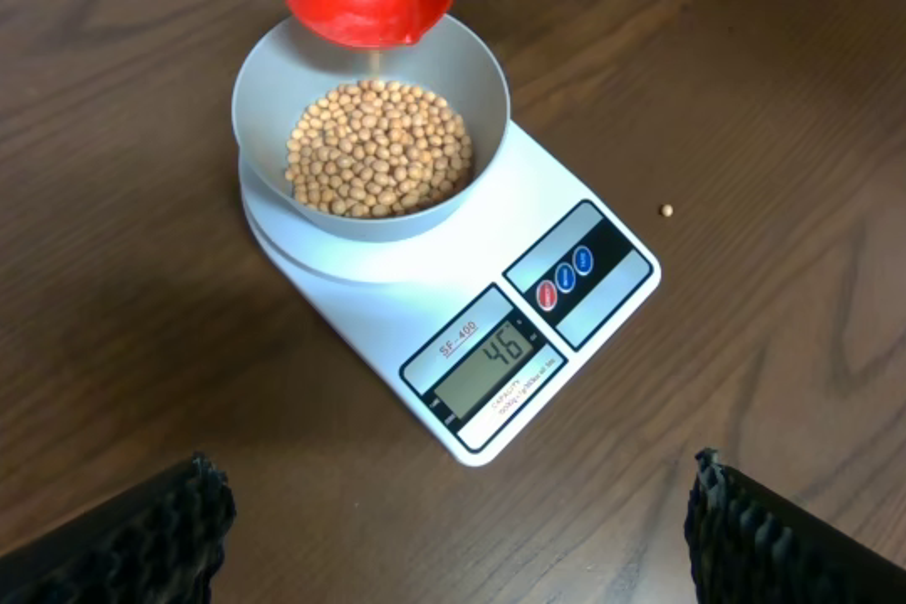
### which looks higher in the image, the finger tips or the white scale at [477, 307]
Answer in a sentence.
In the image, the white scale at [477, 307] appears higher than the finger tips.

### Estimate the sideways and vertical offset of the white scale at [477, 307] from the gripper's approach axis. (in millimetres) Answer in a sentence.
The alignment correction needed for the white scale at [477, 307] in the end effector's frame is 7 mm right and 52 mm down.

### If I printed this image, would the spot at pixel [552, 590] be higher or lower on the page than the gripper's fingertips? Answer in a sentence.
The spot at pixel [552, 590] is lower in the image.

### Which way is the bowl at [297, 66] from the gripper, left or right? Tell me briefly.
Easy: left.

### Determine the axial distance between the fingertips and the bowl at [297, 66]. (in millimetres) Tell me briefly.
215 mm along the approach axis.

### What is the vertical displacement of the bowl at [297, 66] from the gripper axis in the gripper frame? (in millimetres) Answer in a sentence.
That's 59 mm up, gripper frame.

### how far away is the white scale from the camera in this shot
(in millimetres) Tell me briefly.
Maybe 276 mm.

